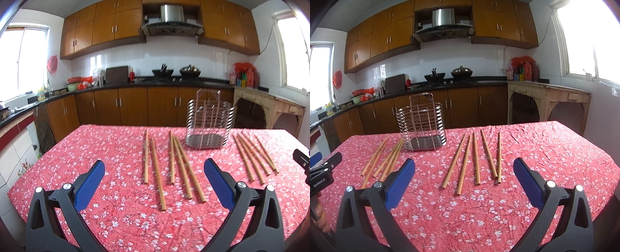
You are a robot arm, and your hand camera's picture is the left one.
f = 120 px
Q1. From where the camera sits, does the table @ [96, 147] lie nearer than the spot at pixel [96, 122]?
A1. yes

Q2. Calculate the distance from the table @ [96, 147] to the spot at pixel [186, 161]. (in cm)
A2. approximately 28.2 centimeters

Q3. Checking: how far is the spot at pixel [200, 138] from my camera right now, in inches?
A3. approximately 14.8 inches

